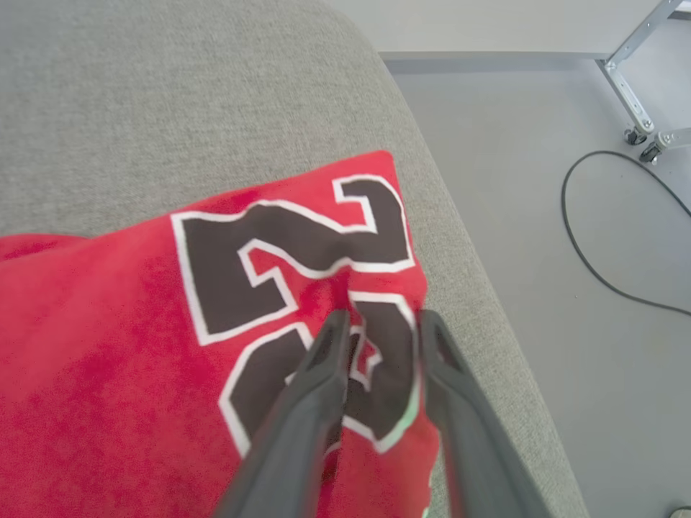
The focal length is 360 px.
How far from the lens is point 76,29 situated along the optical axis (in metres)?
0.210

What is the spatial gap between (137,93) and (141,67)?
0.021 meters

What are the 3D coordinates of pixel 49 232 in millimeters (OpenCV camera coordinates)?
(-117, -10, 150)

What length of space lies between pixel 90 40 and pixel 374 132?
0.162 m

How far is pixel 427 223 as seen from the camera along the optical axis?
0.201 metres

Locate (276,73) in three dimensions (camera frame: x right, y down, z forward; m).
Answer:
(-0.041, -0.111, 0.225)

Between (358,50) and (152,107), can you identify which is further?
(358,50)

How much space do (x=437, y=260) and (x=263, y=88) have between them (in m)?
0.141

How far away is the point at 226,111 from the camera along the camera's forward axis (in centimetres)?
20.0

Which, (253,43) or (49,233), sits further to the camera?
(253,43)

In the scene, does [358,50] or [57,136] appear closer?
[57,136]

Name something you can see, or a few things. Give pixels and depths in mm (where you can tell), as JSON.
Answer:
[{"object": "plain grey floor", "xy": [531, 179]}, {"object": "bench", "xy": [135, 86], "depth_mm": 196}, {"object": "garment", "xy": [62, 360]}]

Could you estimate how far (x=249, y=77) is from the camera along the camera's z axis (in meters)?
0.218

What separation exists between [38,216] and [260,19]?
0.605 feet

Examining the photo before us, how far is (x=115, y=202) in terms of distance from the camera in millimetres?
161

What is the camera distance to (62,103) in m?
0.181

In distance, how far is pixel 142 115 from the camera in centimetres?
18.7

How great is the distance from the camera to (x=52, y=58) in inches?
7.68
